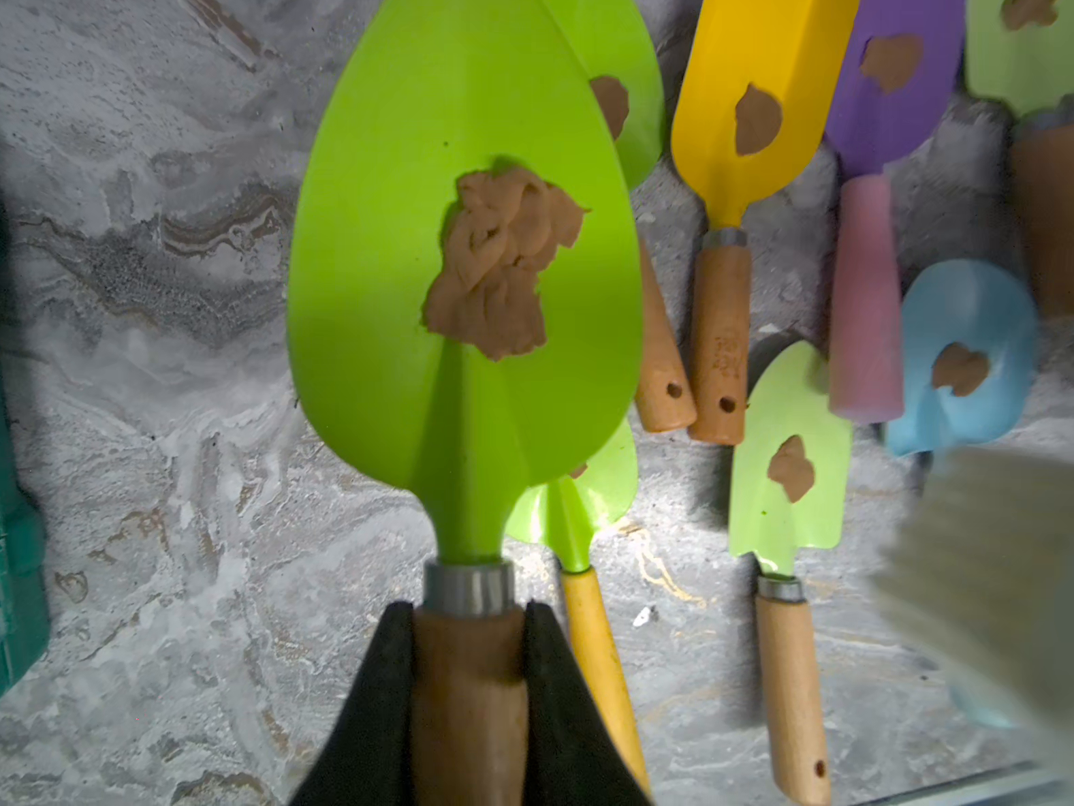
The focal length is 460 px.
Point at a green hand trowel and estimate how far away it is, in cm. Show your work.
Pixel: (462, 92)
Edge pixels: (299, 396), (631, 396)
Size in the image = 631 − 299 = 332 px
Physical size ≈ 6.9 cm
Depth = focal length × physical size / size in the image = 460 × 6.9 / 332 = 9.6 cm
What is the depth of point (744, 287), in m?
0.196
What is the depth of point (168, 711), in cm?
21.8
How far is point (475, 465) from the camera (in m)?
0.090
